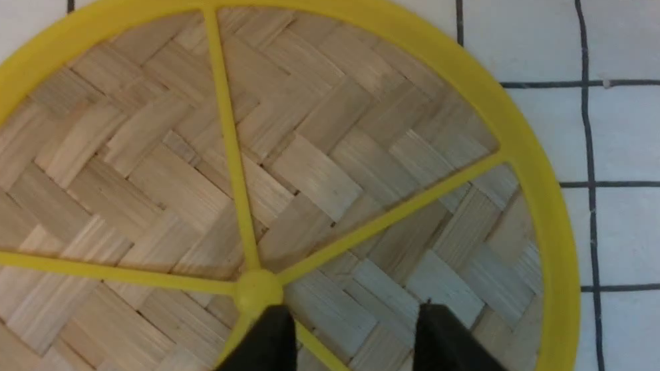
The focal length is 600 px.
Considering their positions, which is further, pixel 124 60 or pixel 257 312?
pixel 124 60

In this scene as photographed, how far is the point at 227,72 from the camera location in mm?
198

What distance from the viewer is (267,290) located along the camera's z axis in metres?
0.173

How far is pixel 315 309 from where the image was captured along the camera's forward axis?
183 millimetres

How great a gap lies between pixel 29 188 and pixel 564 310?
177 mm

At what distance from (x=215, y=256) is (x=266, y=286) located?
2.0cm

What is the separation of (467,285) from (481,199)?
3.0 cm

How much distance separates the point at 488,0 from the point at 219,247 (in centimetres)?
14.0

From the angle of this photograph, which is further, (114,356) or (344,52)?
(344,52)

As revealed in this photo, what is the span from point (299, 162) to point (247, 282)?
42 millimetres

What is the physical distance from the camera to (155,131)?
0.624 feet

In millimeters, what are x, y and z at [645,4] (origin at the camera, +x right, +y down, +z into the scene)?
(126, -72, 240)

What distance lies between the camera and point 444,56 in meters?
0.212

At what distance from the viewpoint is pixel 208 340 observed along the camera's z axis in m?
0.178

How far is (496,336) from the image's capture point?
19.5 centimetres

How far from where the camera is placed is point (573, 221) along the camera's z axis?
22.3 cm

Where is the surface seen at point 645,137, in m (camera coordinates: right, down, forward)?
(0.121, -0.019, 0.230)

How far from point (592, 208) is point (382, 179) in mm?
87

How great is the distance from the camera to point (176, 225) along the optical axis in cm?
18.4

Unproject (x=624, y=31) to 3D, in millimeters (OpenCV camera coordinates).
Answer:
(116, -61, 236)

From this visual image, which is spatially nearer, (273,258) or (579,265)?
(273,258)
